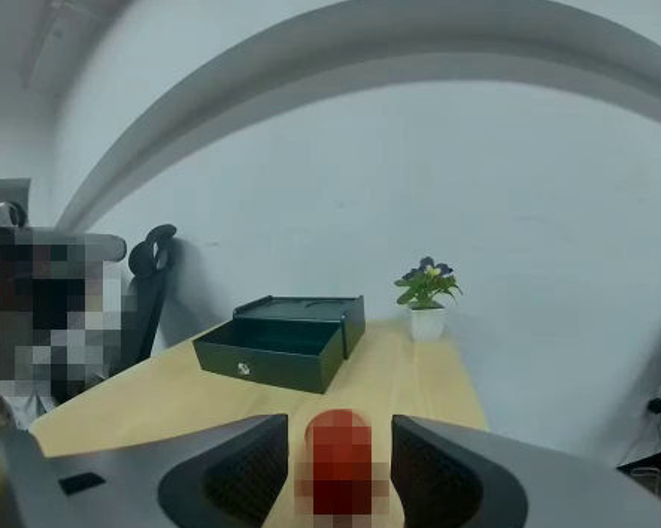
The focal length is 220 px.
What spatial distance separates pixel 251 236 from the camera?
0.667 m

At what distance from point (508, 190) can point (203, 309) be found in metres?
0.999

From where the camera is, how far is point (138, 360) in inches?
18.14

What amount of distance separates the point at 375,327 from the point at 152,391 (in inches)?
18.03

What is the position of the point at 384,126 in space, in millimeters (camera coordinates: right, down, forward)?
(127, -343, 520)

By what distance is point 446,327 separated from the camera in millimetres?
496

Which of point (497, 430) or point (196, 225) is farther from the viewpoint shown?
point (196, 225)

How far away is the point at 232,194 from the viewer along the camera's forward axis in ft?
2.239

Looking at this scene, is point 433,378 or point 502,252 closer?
point 433,378

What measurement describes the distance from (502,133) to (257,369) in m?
0.700

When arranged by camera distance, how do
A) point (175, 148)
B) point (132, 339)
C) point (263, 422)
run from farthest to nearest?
point (175, 148) > point (132, 339) > point (263, 422)

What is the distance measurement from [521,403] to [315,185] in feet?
2.707

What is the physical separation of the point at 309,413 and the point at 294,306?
0.261 metres

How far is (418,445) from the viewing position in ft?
0.230

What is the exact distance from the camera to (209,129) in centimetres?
70.1

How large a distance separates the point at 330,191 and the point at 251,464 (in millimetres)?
576

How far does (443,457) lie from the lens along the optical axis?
0.054m

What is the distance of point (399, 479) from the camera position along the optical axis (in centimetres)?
7.7

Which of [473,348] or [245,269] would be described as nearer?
[473,348]

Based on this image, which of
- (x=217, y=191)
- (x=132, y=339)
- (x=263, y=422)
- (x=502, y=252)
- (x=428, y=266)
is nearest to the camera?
(x=263, y=422)

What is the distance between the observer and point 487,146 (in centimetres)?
44.4

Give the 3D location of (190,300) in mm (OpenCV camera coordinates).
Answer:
(-546, 126, 793)

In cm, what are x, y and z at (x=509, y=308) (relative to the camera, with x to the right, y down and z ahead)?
(42.9, 9.1, 44.4)
